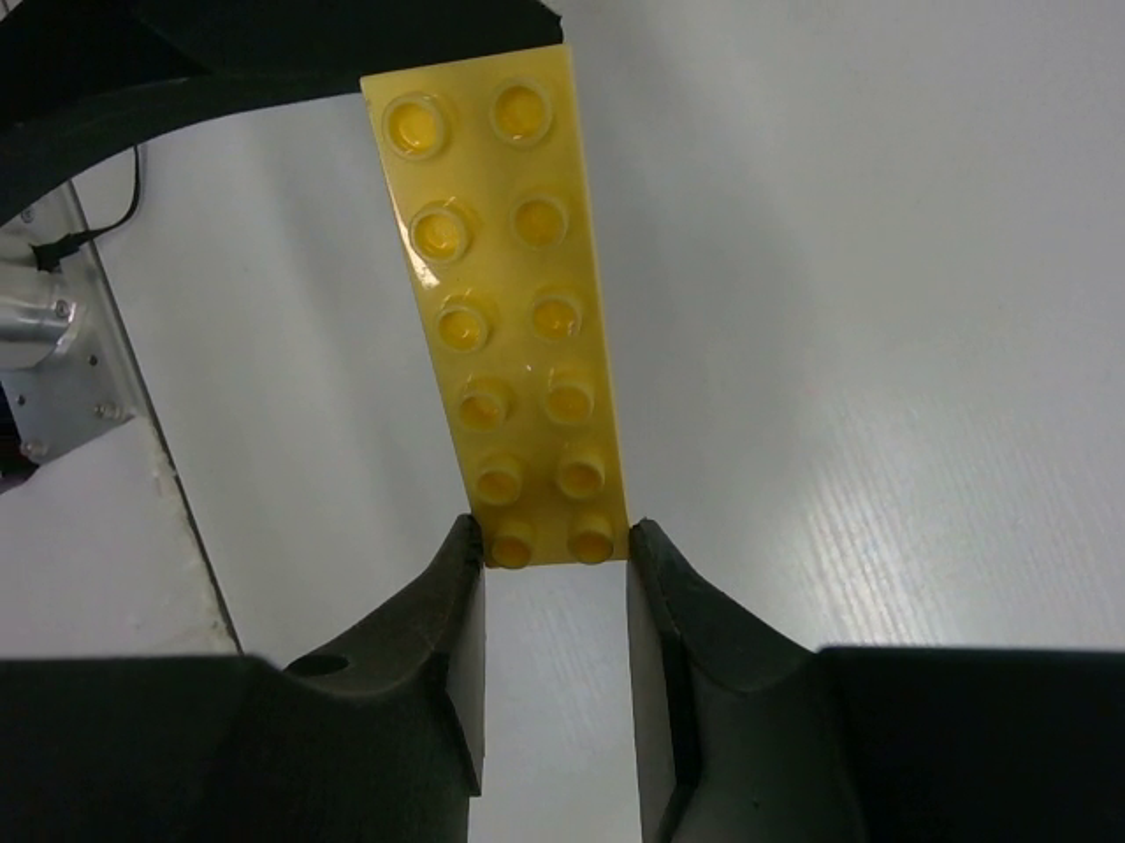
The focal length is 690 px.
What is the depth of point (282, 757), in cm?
3.0
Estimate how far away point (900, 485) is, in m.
0.288
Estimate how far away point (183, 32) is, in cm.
12.4
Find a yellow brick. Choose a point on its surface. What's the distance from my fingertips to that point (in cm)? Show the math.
Where the fingertips would meet: at (561, 534), depth ≈ 14.9 cm
Yellow brick: at (479, 136), depth ≈ 10.5 cm
Ahead = object depth - fingertip depth = 10.5 - 14.9 = -4.4 cm
Right of the fingertips ≈ -1.2 cm
Down from the fingertips ≈ -6.8 cm
Straight-line distance = sqrt(ahead^2 + right^2 + down^2) = sqrt((-4.4)^2 + (-1.2)^2 + (-6.8)^2) = 8.2 cm
